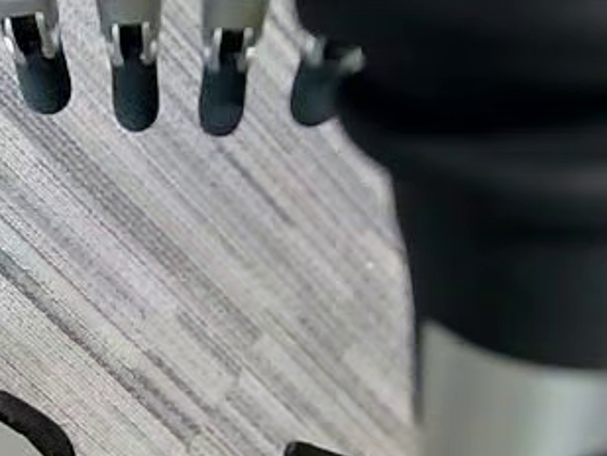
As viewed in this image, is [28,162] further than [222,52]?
Yes

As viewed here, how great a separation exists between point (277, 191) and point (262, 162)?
37 mm

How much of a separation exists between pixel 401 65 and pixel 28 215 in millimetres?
550

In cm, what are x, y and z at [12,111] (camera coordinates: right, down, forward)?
(-26.8, -10.8, 53.9)

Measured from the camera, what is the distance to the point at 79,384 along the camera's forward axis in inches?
21.51

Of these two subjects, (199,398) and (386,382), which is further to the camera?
(386,382)

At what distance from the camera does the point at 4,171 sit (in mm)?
530

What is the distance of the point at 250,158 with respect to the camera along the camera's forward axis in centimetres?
66.6

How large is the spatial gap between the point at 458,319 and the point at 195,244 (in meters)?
0.57

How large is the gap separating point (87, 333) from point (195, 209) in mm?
164

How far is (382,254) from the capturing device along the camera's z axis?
0.75m

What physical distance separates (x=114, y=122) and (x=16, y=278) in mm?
177

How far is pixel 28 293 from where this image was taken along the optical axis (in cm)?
53.1

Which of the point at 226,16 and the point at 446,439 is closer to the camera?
the point at 446,439

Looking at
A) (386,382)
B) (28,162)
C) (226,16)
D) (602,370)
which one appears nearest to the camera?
(602,370)

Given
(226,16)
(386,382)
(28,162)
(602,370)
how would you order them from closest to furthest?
(602,370) < (226,16) < (28,162) < (386,382)

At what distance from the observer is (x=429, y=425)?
69 millimetres

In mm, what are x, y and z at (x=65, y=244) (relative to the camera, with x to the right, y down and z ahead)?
(-222, 16, 553)

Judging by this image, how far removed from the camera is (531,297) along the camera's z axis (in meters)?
0.06

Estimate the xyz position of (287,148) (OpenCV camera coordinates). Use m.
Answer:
(-0.018, -0.089, 0.693)

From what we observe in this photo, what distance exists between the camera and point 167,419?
58.7 cm

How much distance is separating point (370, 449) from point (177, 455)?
0.756 feet

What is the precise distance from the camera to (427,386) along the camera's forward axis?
6.7 centimetres
